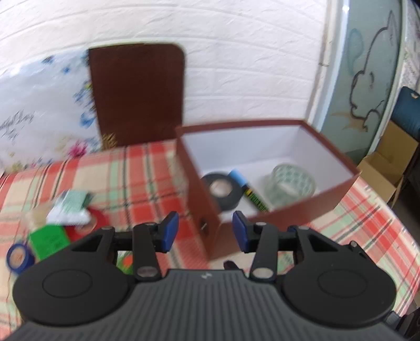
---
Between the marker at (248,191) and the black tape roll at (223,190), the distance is 0.048 m.
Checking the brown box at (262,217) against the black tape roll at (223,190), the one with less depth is the brown box.
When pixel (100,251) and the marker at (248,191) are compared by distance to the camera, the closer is pixel (100,251).
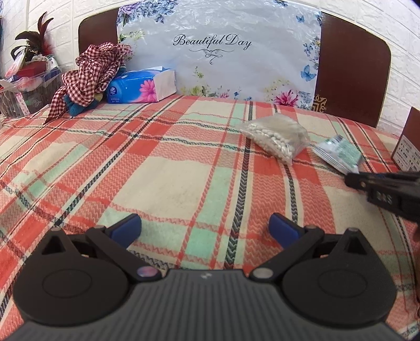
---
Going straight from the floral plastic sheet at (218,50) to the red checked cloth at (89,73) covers 0.276 m.
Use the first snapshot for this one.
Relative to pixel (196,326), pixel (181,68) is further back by 0.355 m.
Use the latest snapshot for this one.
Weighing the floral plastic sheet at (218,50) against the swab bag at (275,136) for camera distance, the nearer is the swab bag.
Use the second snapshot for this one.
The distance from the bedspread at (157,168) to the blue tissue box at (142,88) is 0.235 m.
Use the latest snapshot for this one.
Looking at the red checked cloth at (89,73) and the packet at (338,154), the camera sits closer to the packet.
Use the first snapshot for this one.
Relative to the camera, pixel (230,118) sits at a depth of 0.548 m.
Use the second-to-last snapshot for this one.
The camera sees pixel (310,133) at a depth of 0.363 m.
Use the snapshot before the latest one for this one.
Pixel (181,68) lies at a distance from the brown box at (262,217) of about 0.356 m.
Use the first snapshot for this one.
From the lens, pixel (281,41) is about 0.449 m away.
